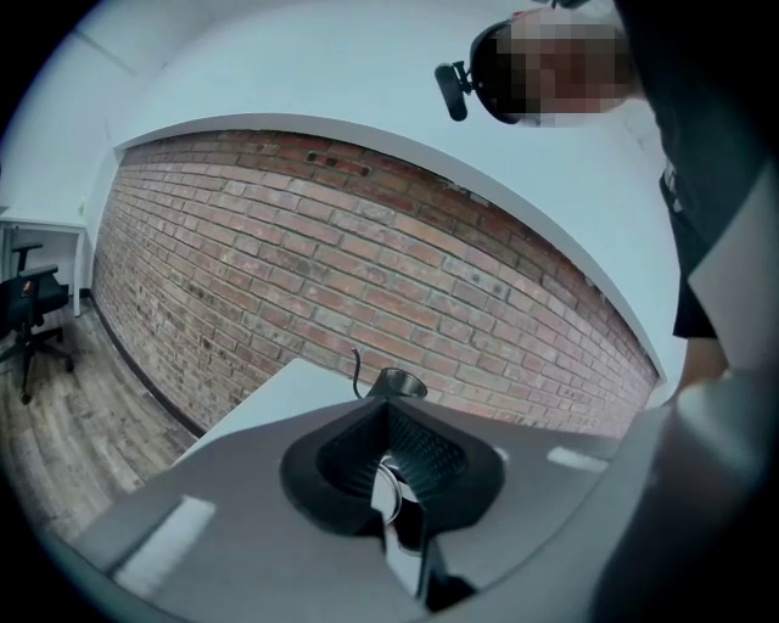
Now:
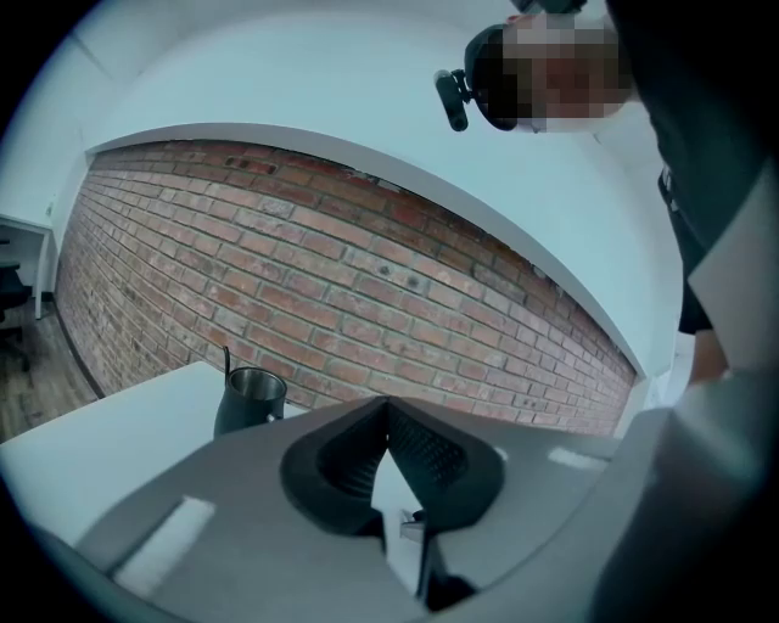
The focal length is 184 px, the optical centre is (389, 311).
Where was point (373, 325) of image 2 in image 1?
[464, 325]
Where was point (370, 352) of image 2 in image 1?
[460, 348]
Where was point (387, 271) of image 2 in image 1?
[478, 279]
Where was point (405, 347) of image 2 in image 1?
[487, 344]
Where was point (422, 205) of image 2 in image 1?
[506, 219]
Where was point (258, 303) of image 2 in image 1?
[363, 304]
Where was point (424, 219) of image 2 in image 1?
[507, 233]
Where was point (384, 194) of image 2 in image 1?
[475, 207]
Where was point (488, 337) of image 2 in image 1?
[547, 336]
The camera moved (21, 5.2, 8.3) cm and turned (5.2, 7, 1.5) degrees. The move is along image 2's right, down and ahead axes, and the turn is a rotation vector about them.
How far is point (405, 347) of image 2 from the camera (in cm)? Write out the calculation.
Same point in image 1: (487, 344)
Lens distortion: too large to triangulate
Depth ≈ 49.5 cm
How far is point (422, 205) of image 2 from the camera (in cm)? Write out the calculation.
Same point in image 1: (506, 219)
Lens distortion: too large to triangulate
Depth ≈ 49.1 cm
